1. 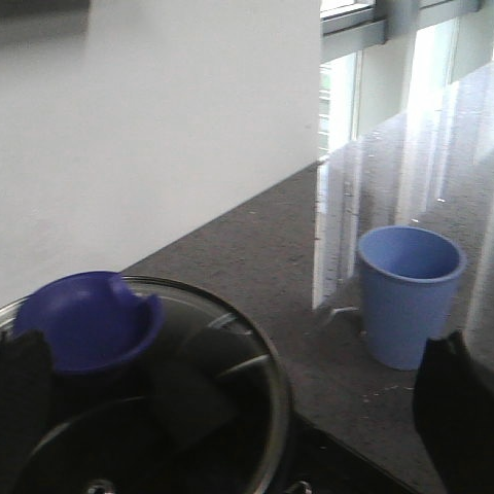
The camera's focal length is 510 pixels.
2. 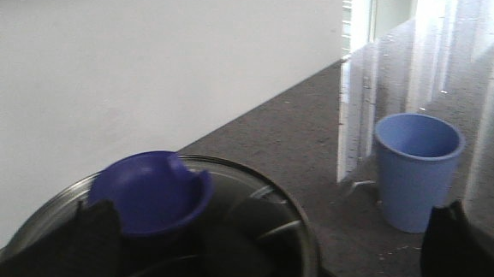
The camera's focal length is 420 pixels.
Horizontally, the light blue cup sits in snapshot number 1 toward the right.
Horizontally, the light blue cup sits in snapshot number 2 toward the right.
